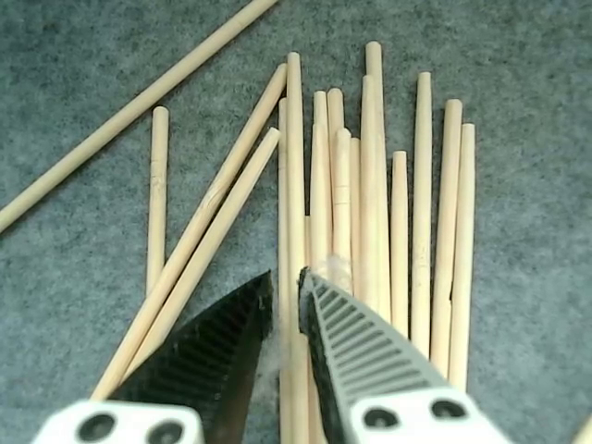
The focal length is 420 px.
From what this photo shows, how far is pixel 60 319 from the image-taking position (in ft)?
0.454

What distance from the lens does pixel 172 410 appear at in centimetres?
7.4

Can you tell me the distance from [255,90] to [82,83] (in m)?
0.060

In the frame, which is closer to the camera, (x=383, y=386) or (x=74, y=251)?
(x=383, y=386)

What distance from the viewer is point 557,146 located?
0.140 meters

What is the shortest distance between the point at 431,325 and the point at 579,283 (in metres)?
0.050

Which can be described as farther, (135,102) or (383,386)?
(135,102)

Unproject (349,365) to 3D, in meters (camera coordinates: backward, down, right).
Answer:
(-0.087, 0.031, 0.012)

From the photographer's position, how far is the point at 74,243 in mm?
141

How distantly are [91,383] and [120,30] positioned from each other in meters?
0.119

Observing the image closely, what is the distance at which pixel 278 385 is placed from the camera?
13.2cm

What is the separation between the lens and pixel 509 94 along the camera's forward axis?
141 millimetres

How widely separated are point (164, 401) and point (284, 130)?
0.089 metres

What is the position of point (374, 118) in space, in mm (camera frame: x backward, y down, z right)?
(-137, -32, 27)

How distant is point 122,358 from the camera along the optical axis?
131 millimetres

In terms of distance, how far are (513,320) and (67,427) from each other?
0.416 feet

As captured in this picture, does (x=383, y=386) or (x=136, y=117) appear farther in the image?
(x=136, y=117)

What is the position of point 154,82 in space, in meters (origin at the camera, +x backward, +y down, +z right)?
(-0.146, -0.046, -0.047)

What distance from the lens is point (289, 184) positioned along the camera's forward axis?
135 millimetres

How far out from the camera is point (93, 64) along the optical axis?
0.147 meters
